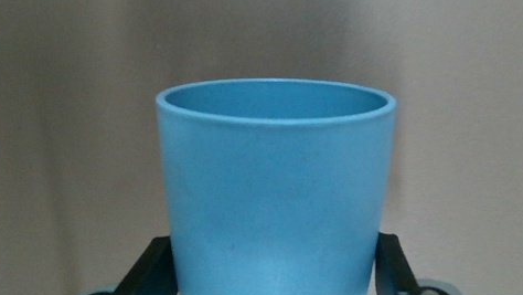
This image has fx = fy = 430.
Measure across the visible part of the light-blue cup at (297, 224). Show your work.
Physical size ≈ 7.1 cm
Edges: (170, 224), (379, 224)
Apparent size = 379 − 170 = 209 px
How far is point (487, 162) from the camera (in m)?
0.22
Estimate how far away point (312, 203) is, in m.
0.13
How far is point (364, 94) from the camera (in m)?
0.18
